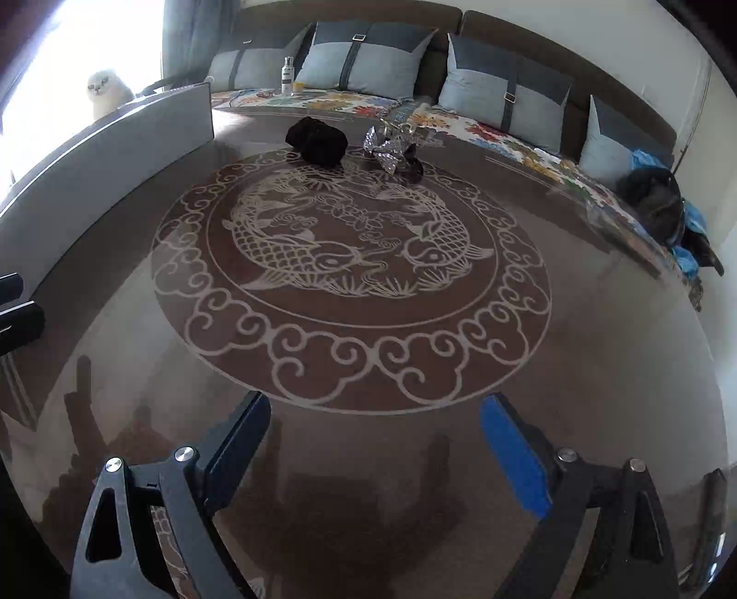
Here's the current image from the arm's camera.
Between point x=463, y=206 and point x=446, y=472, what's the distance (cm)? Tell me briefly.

Best guess: 24.3 cm.

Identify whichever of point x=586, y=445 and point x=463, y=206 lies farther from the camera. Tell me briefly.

Probably point x=463, y=206.

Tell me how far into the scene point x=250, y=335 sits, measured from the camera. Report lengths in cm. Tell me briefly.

Somewhere near 14.7 cm.

